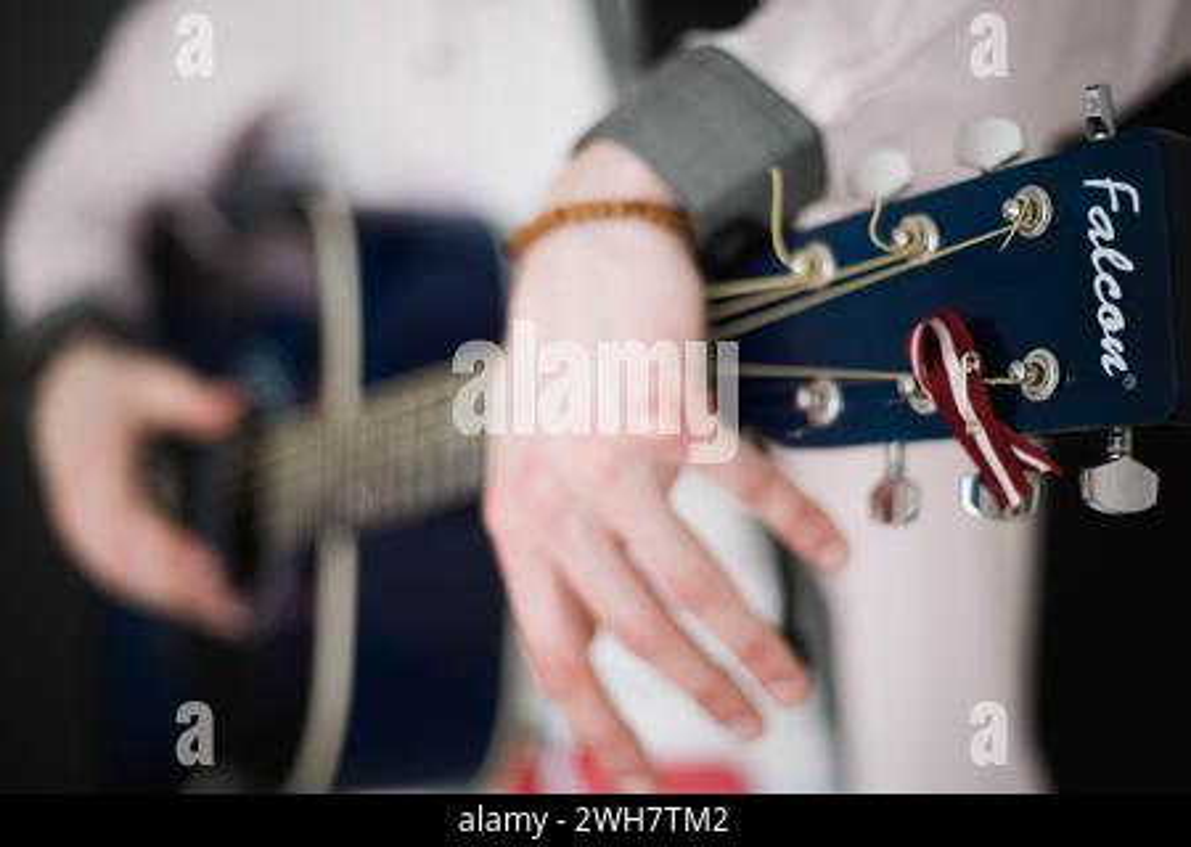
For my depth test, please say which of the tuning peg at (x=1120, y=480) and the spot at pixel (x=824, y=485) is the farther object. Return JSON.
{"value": "spot at pixel (x=824, y=485)"}
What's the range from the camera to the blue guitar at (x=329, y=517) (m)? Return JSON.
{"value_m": 0.849}
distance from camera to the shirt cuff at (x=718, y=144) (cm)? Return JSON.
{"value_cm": 68.9}
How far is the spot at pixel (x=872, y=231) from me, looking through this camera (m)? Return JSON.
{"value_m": 0.644}
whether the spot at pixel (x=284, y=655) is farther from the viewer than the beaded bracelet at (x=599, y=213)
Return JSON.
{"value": true}
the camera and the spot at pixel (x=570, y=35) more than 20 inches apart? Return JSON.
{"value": true}
